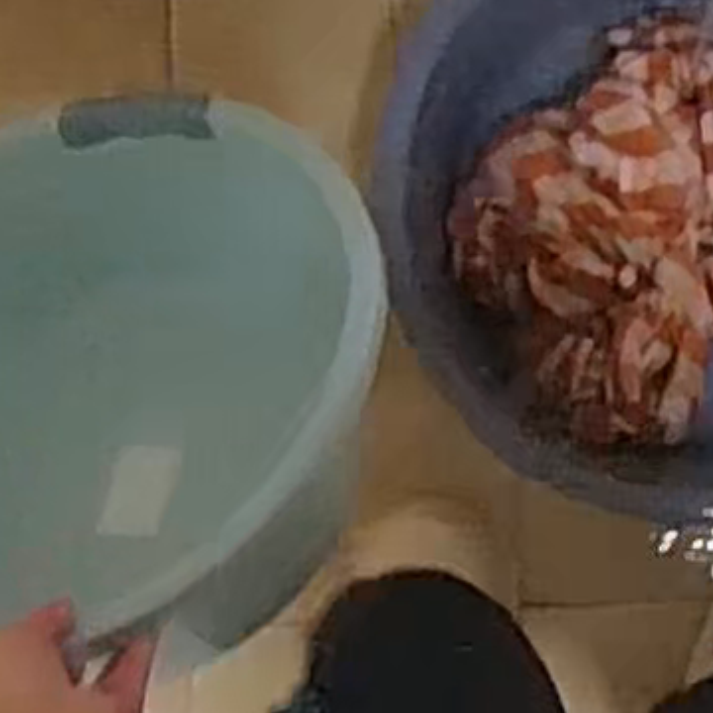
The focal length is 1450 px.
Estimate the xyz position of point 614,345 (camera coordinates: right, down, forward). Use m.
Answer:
(0.208, -0.008, 1.161)

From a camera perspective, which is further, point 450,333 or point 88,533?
point 450,333

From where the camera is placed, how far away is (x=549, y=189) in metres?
1.166

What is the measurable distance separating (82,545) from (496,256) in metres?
0.466

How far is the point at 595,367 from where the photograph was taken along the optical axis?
3.837 ft

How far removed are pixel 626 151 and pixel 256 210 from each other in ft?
1.278

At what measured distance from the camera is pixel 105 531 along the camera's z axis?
87.6 centimetres

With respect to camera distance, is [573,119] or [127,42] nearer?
[573,119]

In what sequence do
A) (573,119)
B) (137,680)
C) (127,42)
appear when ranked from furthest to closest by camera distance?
(127,42) → (573,119) → (137,680)

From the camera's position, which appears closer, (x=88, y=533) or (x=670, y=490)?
(x=88, y=533)

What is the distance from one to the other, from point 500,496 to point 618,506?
100 millimetres

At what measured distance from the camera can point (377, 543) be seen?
3.959ft

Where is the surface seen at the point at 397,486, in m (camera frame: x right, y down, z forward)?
(0.035, 0.106, 1.212)

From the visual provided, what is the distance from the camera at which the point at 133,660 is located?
699mm

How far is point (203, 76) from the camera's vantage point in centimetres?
137.6

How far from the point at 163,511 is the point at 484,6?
0.524m

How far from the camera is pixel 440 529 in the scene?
3.982ft

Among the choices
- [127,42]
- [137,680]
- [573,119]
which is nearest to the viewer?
[137,680]

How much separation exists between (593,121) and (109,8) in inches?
19.08

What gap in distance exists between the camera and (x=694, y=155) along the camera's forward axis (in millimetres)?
1145

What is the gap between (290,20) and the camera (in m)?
1.338

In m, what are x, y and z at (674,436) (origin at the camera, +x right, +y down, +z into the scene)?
(0.260, 0.066, 1.179)

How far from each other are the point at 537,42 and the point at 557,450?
35.2 cm
